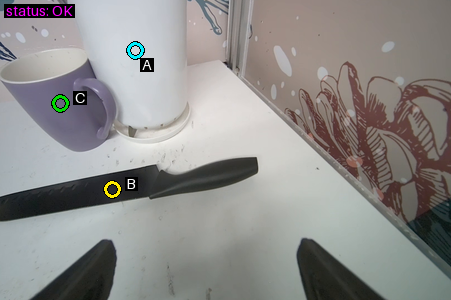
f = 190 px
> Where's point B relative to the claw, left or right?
Left.
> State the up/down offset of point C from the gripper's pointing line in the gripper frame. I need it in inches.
Up by 1.4 inches.
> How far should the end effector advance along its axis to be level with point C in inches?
5.3 inches.
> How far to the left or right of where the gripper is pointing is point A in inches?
Left by 2.8 inches.
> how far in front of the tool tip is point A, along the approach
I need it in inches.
5.6 inches.
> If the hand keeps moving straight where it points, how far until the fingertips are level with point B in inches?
4.3 inches.
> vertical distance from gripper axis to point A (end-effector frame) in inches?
Up by 3.3 inches.
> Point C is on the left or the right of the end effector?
Left.
